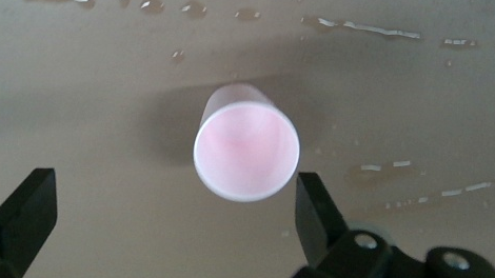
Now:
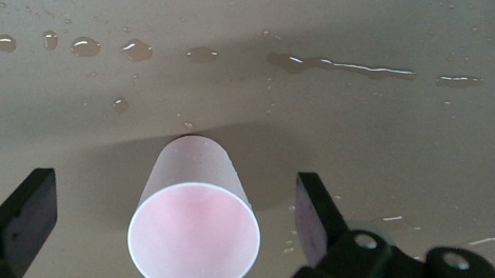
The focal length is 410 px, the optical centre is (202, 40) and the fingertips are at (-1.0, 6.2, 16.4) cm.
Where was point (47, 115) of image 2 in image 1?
[116, 64]
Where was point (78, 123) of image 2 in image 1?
[141, 72]
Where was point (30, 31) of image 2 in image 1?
out of view
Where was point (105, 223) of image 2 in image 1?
[161, 160]
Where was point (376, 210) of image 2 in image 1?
[388, 154]
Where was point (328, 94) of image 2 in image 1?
[350, 52]
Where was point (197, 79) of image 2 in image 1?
[243, 36]
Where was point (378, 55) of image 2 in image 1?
[392, 20]
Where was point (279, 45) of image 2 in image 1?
[311, 9]
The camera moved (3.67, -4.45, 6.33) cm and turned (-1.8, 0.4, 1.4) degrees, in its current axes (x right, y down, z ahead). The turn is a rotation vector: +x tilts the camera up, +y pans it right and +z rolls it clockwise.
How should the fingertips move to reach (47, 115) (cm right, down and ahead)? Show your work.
Same point in image 1: (116, 64)
Lens distortion: small
Without the rotation = (116, 64) rotated by (1.8, -0.4, -1.4) degrees = (114, 53)
Parallax in x = 114 − 47 = 67 px
Pixels from centre = 114 − 202 = -88 px
Depth = (focal length × move right − pixels from centre × move ahead) ÷ parallax = (410 × 3.67 − (-88) × 6.33) ÷ 67 = (1504.7 − (-557.04)) ÷ 67 = 2061.74 ÷ 67 = 30.8 cm
Right of the camera = (x − centre x) × depth ÷ focal length = (47 − 202) × 30.8 ÷ 410 = -11.6 cm
Down from the camera = (y − centre y) × depth ÷ focal length = (115 − 40) × 30.8 ÷ 410 = 5.6 cm
Offset = (right, down, depth) − fingertips = (-11.6, 5.6, 30.8) − (-1.0, 6.2, 16.4) = (-10.6, -0.6, 14.4) cm
Between the fingers? no
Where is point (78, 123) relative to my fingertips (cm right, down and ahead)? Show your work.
Same point in image 1: (141, 72)
Lens distortion: small
Without the rotation = (141, 72) rotated by (1.8, -0.4, -1.4) degrees = (139, 61)
Parallax in y = 61 − 123 = -62 px
Pixels from centre = 61 − 40 = 21 px
Depth = (focal length × move down − pixels from centre × move ahead) ÷ parallax = (410 × (-4.45) − 21 × 6.33) ÷ (-62) = (-1824.5 − 132.93) ÷ (-62) = -1957.43 ÷ (-62) = 31.6 cm
Right of the camera = (x − centre x) × depth ÷ focal length = (78 − 202) × 31.6 ÷ 410 = -9.6 cm
Down from the camera = (y − centre y) × depth ÷ focal length = (123 − 40) × 31.6 ÷ 410 = 6.4 cm
Offset = (right, down, depth) − fingertips = (-9.6, 6.4, 31.6) − (-1.0, 6.2, 16.4) = (-8.6, 0.2, 15.2) cm
Between the fingers? no
